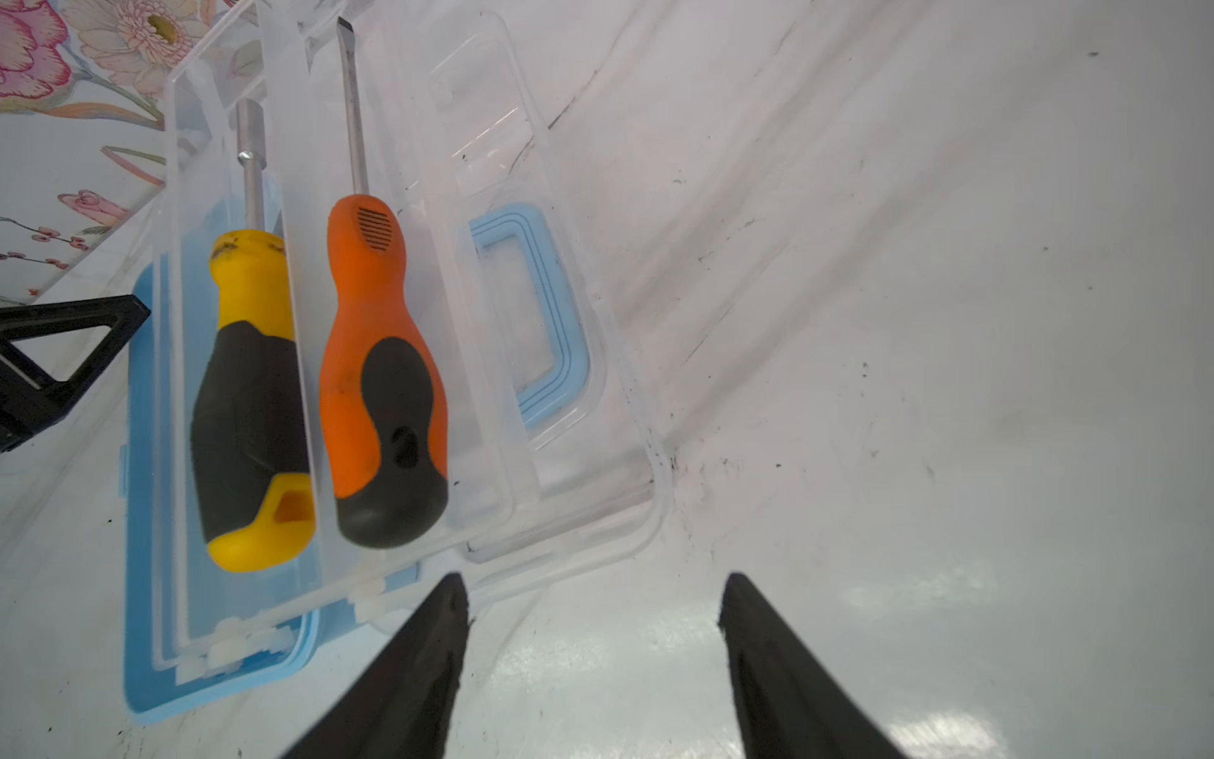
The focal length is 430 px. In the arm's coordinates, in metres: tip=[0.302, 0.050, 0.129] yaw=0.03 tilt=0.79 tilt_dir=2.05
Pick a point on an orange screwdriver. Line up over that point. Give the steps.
Orange screwdriver: pixel (381, 383)
Going straight down, the gripper lands at: (686, 529)
Offset right in the image: about -0.061 m
Offset up in the image: about 0.050 m
Image right, in the arm's axes = (cos(yaw), sin(yaw)) = (cos(0.03), sin(0.03)) = (1.000, 0.030)
Image up, in the arm's axes = (-sin(yaw), cos(yaw)) = (-0.030, 1.000)
Move = offset right * image right + offset up * image up = -0.061 * (1.000, 0.030) + 0.050 * (-0.030, 1.000) = (-0.062, 0.048) m
Goal = tip + move = (0.302, 0.050) + (-0.062, 0.048) = (0.240, 0.098) m
Length of the move = sqrt((-0.062)^2 + 0.048^2) = 0.078 m
Already lined up (within 0.02 m)? 0.078 >= 0.02, so no
